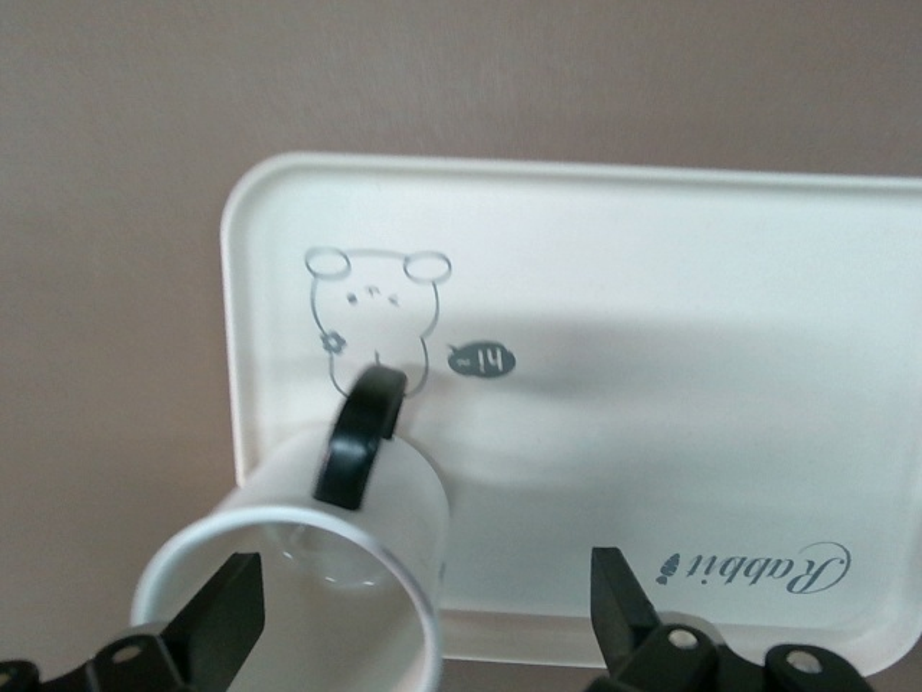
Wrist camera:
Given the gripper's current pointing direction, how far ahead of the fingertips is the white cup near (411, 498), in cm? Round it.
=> 4
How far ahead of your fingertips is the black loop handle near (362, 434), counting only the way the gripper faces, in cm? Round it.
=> 1
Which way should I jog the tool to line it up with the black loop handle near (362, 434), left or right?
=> left
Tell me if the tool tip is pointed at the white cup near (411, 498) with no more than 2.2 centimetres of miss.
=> Yes
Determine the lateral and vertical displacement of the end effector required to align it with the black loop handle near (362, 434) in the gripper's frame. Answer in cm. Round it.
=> left 2 / up 4
